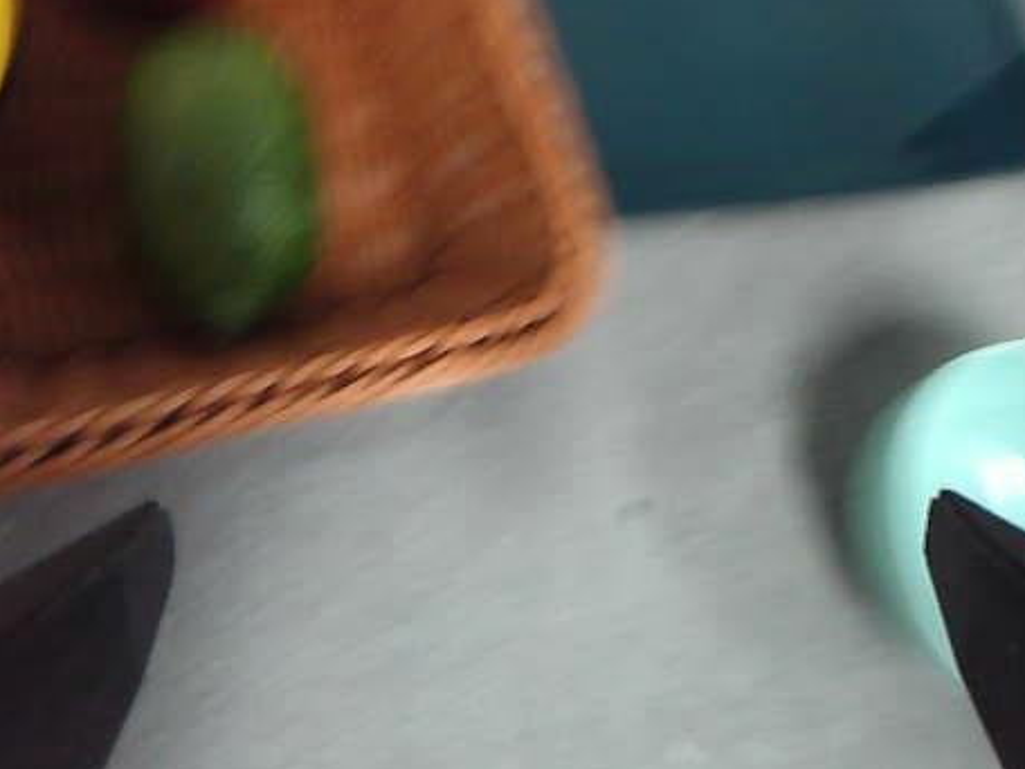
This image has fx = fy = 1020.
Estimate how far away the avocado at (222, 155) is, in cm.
27.0
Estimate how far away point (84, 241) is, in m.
0.29
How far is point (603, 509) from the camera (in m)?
0.33
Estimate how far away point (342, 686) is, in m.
0.29
